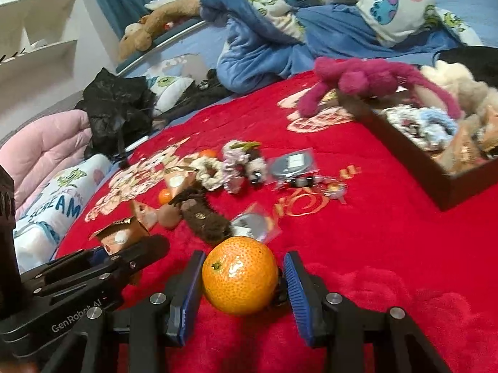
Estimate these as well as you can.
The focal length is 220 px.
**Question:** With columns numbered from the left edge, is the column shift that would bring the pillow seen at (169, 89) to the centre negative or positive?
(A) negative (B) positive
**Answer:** B

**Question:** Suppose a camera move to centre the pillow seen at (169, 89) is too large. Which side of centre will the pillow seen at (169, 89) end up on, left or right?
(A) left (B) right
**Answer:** B

